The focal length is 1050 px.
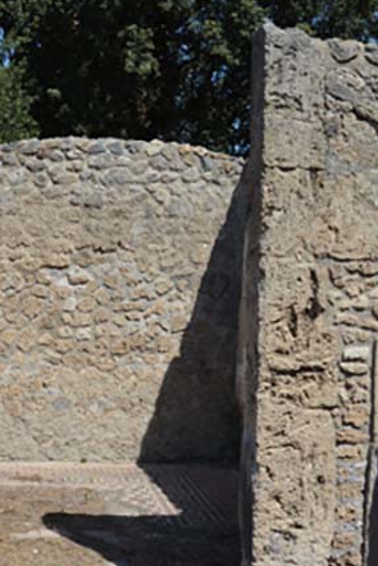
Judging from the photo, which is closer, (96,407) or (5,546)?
(5,546)

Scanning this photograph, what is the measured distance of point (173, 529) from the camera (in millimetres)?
7786

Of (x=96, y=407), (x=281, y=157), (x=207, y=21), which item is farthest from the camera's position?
(x=207, y=21)

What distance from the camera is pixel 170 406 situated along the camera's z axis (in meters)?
10.4

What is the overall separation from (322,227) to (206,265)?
475 cm

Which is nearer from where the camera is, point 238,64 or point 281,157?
point 281,157

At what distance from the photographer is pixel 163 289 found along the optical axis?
10.3m

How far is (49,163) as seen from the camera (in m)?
10.0

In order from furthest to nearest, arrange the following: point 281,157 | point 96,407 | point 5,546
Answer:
point 96,407
point 5,546
point 281,157

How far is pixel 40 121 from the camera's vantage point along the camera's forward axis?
1754cm

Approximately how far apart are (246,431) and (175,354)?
4.28m

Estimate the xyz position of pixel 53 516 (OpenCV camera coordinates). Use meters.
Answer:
(-1.02, 1.75, 7.97)

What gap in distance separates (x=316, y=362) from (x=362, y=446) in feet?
1.73

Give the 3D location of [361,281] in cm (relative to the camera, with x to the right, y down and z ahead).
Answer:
(93, -1, 578)

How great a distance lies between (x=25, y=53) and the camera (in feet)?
56.5

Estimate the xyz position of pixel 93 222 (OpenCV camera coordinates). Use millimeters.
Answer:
(-921, -589, 10099)

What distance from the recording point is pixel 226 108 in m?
18.1

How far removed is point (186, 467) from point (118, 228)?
7.85ft

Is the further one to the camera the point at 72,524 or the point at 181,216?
the point at 181,216

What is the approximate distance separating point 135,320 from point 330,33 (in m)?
8.42

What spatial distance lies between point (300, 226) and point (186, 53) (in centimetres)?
1215

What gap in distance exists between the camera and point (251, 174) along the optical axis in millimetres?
6119

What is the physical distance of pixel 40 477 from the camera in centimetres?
942
